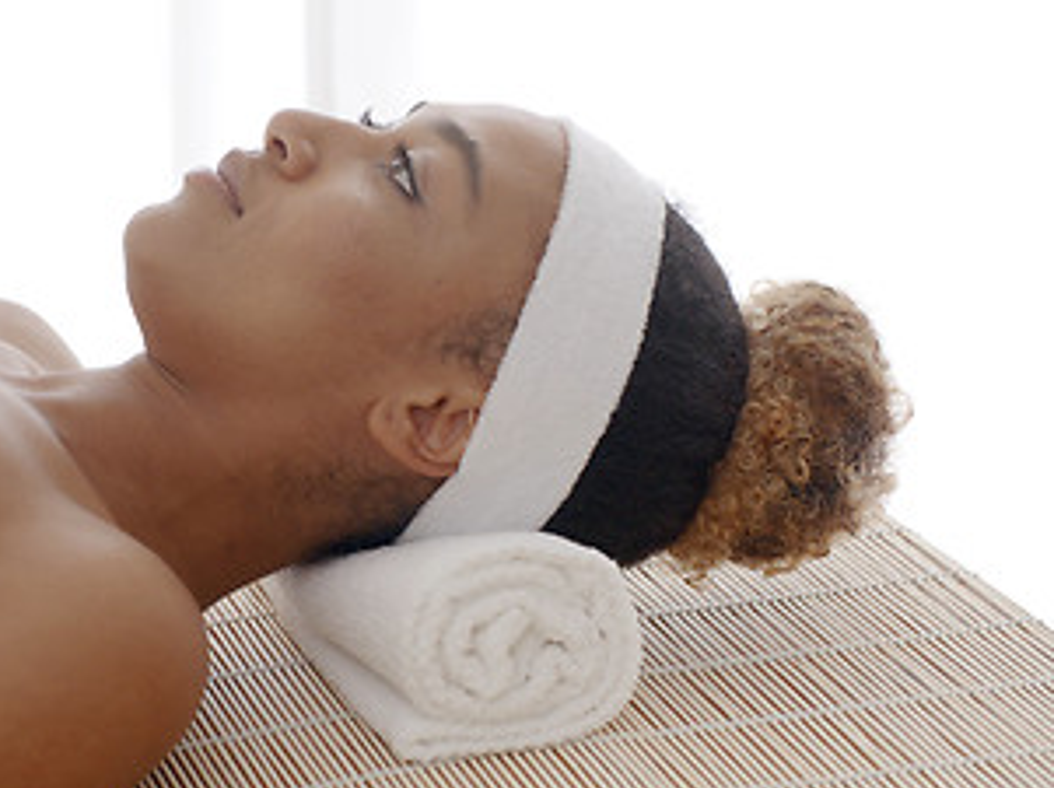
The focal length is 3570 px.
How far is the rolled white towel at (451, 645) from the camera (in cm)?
148.5
